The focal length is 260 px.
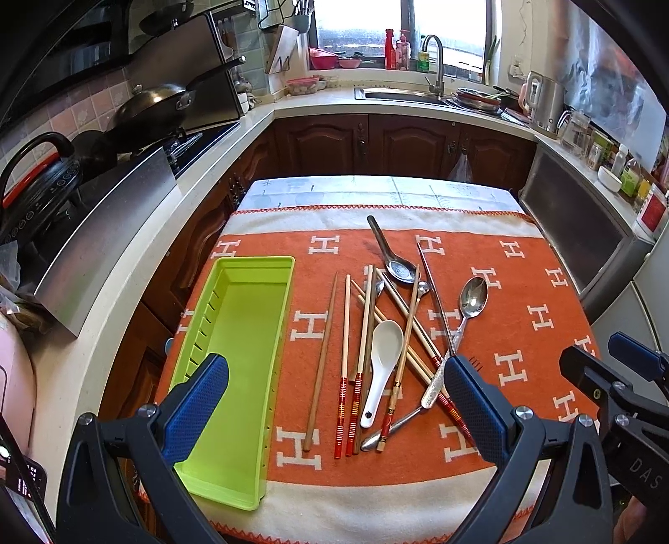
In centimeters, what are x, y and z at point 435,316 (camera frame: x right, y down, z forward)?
(13.4, 4.1, 31.7)

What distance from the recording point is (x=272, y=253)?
405mm

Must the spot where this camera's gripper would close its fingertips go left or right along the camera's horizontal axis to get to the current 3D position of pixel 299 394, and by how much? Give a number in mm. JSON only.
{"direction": "left", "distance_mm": 36}

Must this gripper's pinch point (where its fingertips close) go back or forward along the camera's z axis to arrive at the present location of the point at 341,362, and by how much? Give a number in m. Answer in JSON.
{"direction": "forward", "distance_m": 0.153}

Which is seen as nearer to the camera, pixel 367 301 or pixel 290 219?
pixel 367 301

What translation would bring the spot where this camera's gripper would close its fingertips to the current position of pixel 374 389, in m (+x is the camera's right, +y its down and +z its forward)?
(0.045, 0.077, 0.127)

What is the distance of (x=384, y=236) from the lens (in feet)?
1.25

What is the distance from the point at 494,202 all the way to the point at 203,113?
0.97 metres

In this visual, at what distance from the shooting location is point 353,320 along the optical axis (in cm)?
32.2

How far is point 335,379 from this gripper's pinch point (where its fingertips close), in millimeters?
160

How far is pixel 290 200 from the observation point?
0.51 meters

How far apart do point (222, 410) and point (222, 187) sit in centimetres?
48.6

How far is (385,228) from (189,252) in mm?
367

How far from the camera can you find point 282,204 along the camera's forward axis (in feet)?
1.66

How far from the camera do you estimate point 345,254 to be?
0.40 meters

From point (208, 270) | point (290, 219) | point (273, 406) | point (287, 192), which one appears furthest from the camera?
point (287, 192)

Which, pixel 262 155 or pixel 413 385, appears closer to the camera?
pixel 413 385

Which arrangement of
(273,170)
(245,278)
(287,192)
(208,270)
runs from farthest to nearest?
(273,170), (287,192), (208,270), (245,278)

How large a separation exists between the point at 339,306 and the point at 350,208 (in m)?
0.22

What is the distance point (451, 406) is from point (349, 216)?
13.84 inches

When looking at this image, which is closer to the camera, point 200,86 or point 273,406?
point 273,406

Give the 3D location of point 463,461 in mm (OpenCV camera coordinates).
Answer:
(138, 186, 198)

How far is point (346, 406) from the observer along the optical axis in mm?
253

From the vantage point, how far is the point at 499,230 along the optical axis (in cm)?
42.4

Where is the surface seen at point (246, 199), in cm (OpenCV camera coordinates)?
(-19.3, -19.1, 53.3)

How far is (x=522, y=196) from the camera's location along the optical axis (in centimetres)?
88.5
